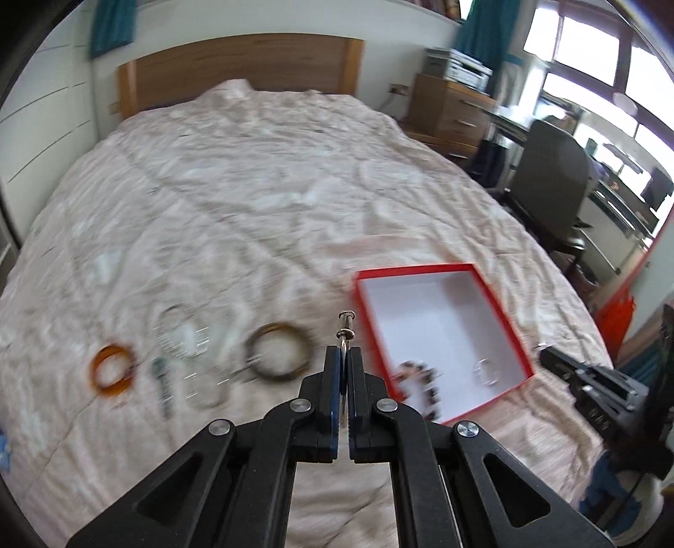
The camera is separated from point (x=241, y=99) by 89 centimeters.
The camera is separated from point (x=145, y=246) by 35 centimeters.
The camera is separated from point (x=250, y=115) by 85 centimeters.
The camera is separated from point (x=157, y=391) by 22 centimeters.
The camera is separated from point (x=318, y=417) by 7 centimeters.
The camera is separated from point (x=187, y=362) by 25 centimeters.
